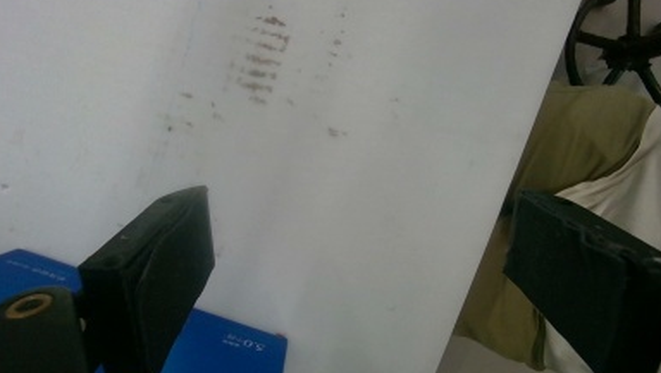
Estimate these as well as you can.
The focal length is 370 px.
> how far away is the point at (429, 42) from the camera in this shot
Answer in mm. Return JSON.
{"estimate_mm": 314}
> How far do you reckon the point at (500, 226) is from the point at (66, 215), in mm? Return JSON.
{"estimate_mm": 473}
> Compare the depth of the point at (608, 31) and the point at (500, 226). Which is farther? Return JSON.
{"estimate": "point at (608, 31)"}
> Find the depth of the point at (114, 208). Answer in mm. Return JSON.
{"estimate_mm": 315}
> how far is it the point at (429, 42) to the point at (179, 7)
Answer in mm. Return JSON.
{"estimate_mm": 209}
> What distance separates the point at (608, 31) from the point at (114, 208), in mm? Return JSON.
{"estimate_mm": 1109}
